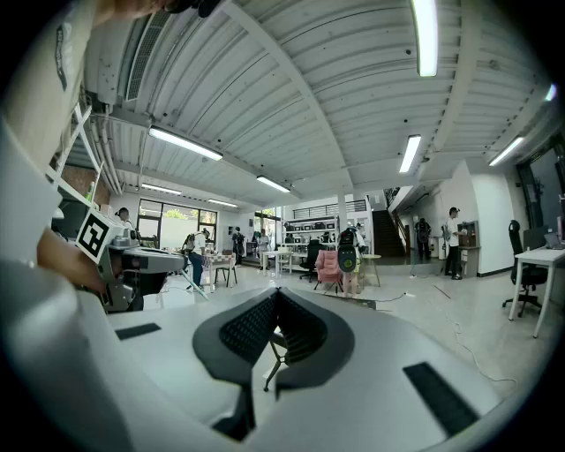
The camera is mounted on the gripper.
Is the surface at [282, 139] nearer to the camera than the surface at [283, 244], or the other way round?
a: the surface at [282, 139]
b: the surface at [283, 244]
=> a
Give the depth of the surface at [163, 192] relative to the camera.
a: 3.96 m
b: 2.03 m
=> a
depth of the surface at [283, 237]
a: 4.74 m
b: 0.87 m
c: 1.53 m
d: 2.69 m
=> a
